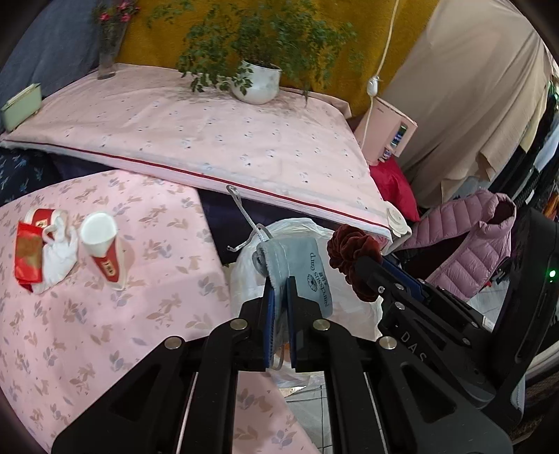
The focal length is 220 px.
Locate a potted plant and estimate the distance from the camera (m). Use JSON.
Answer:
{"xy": [259, 82], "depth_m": 0.551}

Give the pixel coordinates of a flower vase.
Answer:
[110, 52]

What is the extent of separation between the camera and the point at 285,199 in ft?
1.291

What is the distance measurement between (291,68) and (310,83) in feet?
1.215

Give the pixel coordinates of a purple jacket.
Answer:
(468, 241)

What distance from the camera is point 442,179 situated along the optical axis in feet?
2.609

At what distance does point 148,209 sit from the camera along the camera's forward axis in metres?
0.310

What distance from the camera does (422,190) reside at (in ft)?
3.113

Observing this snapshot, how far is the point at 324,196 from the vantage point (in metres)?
0.412

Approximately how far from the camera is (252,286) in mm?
268

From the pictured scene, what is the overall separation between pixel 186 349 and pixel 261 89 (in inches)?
27.31

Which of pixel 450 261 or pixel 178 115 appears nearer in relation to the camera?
pixel 178 115

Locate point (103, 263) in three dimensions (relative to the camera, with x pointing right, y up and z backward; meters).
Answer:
(-0.199, -0.041, -0.178)

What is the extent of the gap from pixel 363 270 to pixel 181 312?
21.7 cm

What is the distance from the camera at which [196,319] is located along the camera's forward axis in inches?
9.34

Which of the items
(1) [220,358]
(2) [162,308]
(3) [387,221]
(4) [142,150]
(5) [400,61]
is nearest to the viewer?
(1) [220,358]

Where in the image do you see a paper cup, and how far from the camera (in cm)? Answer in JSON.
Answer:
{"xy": [100, 234], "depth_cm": 17.6}

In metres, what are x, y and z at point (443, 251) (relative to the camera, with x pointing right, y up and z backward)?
(0.613, -0.094, -0.636)

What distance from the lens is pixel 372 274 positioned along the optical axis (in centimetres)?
14.6

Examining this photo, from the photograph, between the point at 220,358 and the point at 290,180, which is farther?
the point at 290,180

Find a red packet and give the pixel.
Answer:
[30, 258]

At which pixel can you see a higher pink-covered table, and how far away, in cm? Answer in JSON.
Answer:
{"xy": [217, 140], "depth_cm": 42.8}

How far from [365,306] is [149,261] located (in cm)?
36.1
